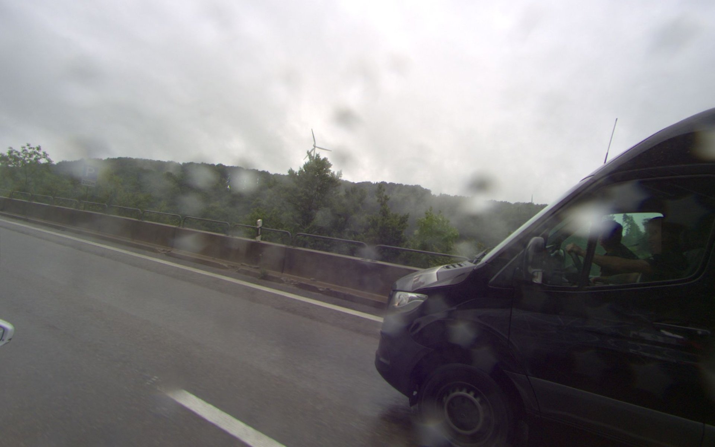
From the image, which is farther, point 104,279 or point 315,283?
point 315,283

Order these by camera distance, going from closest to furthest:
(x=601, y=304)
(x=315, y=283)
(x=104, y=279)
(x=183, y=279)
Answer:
(x=601, y=304) → (x=104, y=279) → (x=183, y=279) → (x=315, y=283)

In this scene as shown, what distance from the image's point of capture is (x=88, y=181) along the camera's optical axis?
54.2 ft

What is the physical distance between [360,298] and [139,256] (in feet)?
22.0

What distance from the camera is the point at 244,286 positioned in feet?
26.7

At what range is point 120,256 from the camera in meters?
10.00

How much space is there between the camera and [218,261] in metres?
10.6

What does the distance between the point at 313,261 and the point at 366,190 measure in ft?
40.8

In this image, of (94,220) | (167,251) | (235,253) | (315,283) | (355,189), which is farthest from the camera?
(355,189)

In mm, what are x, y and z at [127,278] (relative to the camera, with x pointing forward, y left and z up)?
(7371, 4651, -867)

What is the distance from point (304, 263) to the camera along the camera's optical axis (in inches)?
376

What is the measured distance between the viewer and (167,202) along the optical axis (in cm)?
2766

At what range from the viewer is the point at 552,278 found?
2.40 meters

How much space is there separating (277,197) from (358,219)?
5.43 meters

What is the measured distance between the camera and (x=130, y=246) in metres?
12.5

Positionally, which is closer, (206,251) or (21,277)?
(21,277)

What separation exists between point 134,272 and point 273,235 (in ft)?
35.3

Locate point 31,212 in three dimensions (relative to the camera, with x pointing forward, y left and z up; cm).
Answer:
(1818, 1623, 102)

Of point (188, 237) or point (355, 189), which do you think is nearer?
point (188, 237)

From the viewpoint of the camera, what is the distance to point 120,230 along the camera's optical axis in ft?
46.4

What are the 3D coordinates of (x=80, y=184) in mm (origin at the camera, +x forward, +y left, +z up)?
(16107, 12213, 2055)

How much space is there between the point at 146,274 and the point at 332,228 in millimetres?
12530

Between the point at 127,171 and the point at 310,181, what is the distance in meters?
8.74
